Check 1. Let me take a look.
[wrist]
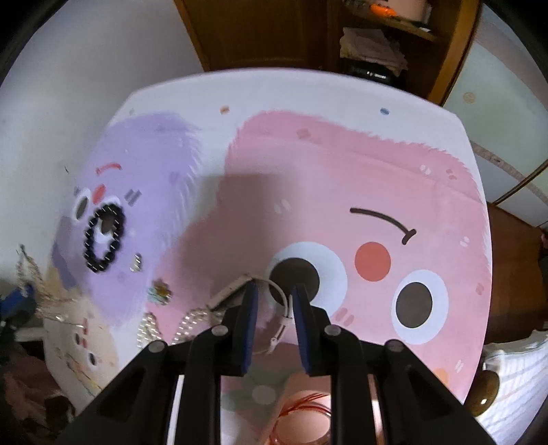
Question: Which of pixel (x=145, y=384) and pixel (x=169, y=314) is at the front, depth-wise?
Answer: pixel (x=145, y=384)

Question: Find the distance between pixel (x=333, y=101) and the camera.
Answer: 224 mm

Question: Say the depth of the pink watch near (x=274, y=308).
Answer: 164 mm

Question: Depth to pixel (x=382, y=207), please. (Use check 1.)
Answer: 178 mm

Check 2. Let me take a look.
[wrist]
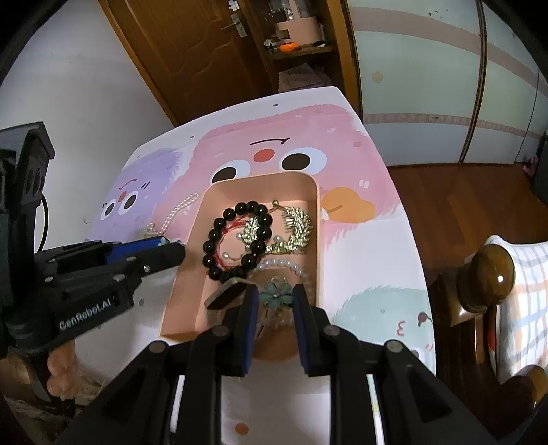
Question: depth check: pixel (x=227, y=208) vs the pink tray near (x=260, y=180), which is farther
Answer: pixel (x=227, y=208)

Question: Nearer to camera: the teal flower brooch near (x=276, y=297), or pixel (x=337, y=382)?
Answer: pixel (x=337, y=382)

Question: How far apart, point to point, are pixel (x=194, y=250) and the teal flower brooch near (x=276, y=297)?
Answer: 120 mm

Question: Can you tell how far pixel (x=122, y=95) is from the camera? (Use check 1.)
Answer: 613 mm

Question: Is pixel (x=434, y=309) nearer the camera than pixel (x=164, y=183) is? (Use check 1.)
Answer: yes

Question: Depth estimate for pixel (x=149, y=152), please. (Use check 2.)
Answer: 498 mm

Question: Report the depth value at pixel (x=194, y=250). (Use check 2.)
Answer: 206 mm

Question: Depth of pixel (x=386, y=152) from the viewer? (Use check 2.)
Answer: 980 mm

